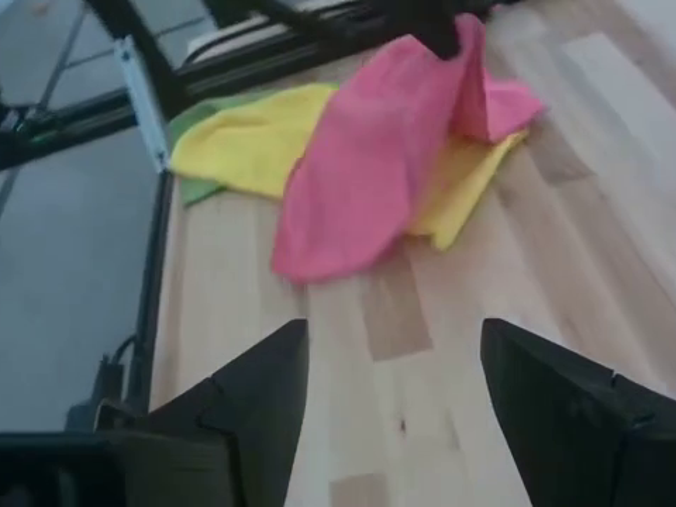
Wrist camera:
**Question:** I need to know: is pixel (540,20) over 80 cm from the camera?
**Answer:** No

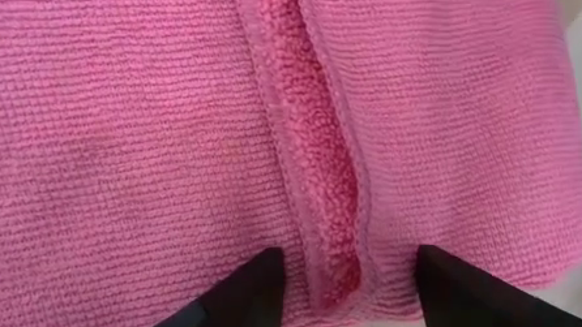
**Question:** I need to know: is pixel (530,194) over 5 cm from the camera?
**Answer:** Yes

